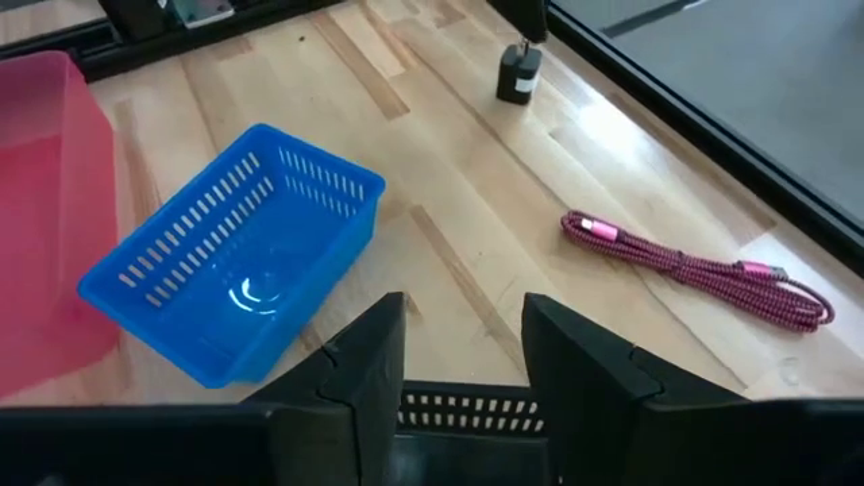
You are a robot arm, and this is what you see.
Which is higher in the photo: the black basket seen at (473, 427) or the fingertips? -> In the photo, the fingertips appear higher than the black basket seen at (473, 427).
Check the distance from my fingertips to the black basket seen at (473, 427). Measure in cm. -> The black basket seen at (473, 427) is 15.4 cm away.
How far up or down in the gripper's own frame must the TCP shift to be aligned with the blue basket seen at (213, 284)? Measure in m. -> The up/down offset of the blue basket seen at (213, 284) from the tool axis, in the gripper's frame, is 0.080 m down.
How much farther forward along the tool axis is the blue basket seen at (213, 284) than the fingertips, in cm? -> 17.8 cm more.
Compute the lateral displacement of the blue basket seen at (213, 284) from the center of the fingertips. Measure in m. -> Should be 0.161 m to the left.
